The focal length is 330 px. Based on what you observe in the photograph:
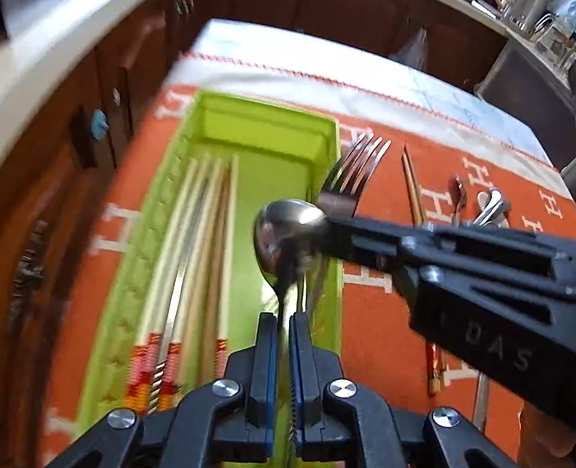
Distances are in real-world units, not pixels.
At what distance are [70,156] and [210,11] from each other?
0.907 m

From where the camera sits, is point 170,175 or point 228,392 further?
point 170,175

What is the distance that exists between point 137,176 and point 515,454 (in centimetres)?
38.3

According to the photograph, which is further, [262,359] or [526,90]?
[526,90]

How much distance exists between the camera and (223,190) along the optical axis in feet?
0.812

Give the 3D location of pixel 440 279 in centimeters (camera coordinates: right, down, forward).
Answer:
(4.2, 1.2, 8.4)

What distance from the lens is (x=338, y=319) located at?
0.543 feet

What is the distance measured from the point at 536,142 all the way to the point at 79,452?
763 millimetres

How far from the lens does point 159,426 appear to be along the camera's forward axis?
0.067 meters

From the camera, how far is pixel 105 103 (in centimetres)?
35.5

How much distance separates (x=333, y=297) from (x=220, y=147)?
0.166m

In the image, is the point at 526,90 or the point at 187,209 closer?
the point at 187,209

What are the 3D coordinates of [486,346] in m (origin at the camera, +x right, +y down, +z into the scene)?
(0.048, 0.027, 0.067)

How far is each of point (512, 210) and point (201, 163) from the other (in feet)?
1.177

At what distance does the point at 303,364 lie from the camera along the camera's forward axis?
88mm

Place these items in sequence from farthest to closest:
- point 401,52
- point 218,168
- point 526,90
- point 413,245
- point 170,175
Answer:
point 401,52 > point 526,90 > point 218,168 > point 170,175 > point 413,245

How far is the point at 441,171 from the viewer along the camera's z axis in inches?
13.37

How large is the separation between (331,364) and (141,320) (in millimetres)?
129

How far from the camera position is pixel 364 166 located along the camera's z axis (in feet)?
0.505

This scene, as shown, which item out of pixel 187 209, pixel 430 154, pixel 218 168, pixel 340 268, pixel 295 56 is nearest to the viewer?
pixel 340 268

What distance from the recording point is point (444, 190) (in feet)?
1.058

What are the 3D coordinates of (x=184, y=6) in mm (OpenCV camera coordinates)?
(-227, -515, 599)

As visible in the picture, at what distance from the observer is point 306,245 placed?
0.129 m
